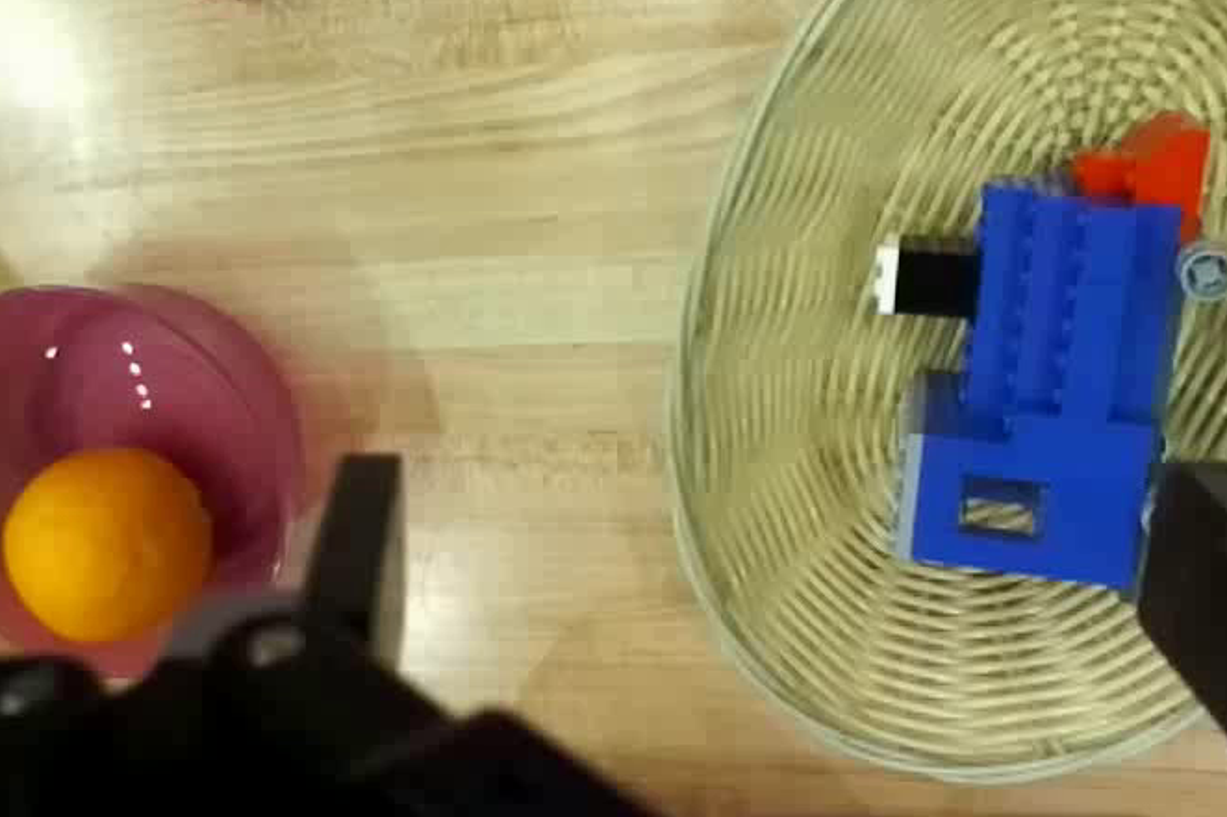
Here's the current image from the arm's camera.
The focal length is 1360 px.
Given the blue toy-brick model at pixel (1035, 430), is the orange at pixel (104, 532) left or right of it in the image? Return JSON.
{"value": "left"}
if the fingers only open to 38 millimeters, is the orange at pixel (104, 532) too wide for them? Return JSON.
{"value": true}
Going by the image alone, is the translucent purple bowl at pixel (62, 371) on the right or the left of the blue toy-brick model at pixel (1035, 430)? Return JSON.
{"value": "left"}
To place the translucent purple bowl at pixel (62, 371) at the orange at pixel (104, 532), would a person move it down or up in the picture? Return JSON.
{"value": "down"}
